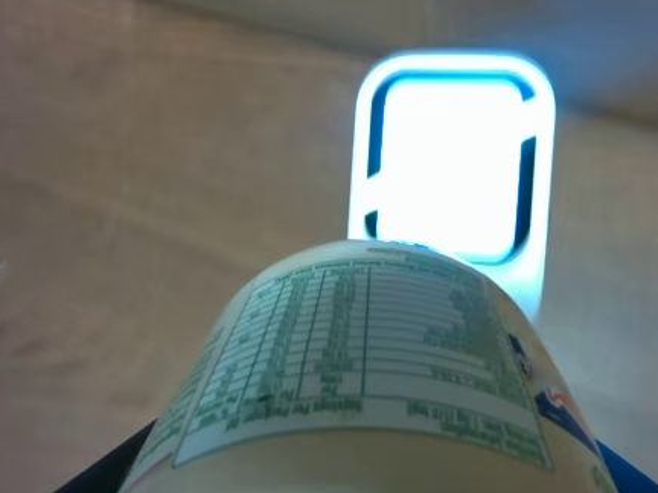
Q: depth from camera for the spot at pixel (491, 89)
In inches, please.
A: 8.4 inches
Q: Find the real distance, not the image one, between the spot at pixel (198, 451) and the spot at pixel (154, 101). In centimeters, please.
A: 35.3 centimeters
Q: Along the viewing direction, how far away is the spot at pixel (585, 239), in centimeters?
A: 26.9 centimeters
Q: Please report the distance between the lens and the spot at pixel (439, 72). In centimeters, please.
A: 21.9 centimeters
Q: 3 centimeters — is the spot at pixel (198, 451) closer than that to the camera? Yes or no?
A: no
